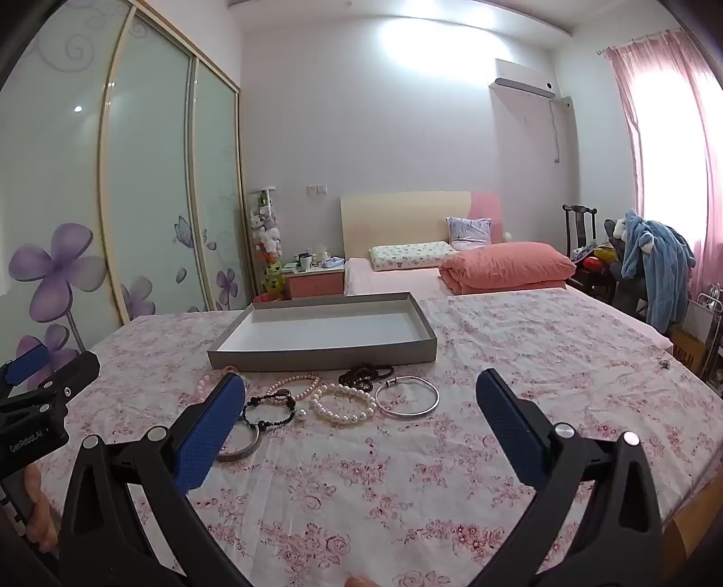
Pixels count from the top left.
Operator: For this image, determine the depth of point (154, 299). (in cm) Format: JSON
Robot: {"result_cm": 113}
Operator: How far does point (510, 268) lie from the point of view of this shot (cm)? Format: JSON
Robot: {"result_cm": 126}
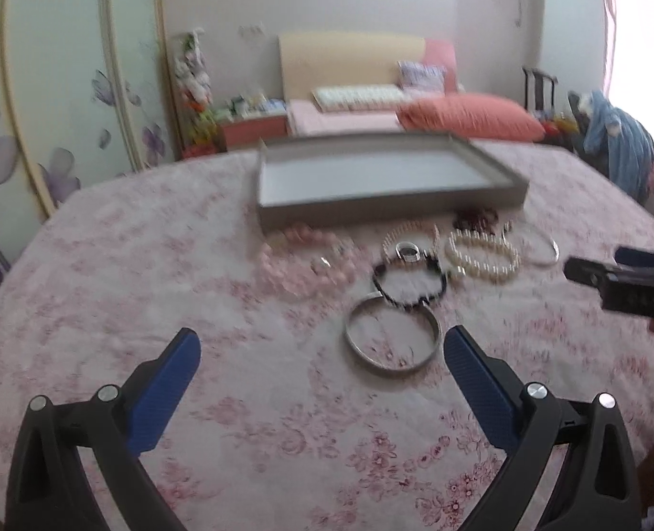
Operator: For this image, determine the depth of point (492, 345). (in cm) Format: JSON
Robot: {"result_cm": 18}
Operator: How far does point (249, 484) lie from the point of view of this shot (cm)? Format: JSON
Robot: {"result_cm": 12}
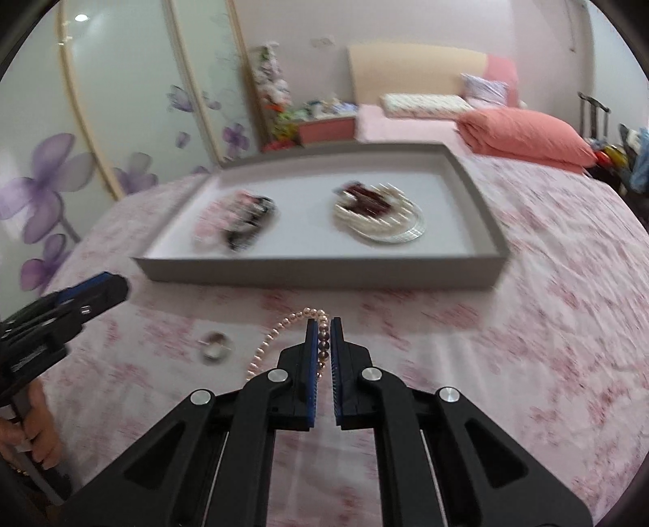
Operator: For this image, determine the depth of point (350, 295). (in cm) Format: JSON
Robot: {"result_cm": 17}
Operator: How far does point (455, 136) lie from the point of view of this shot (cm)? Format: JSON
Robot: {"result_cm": 115}
